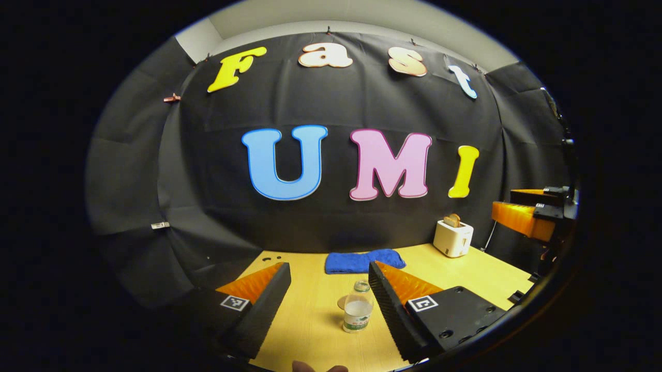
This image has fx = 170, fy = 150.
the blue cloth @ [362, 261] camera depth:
24.2 inches
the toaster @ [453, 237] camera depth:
22.2 inches
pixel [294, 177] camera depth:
23.1 inches
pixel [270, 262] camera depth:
24.8 inches
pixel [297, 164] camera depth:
22.8 inches
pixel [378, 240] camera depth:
27.0 inches
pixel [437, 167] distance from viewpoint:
24.2 inches
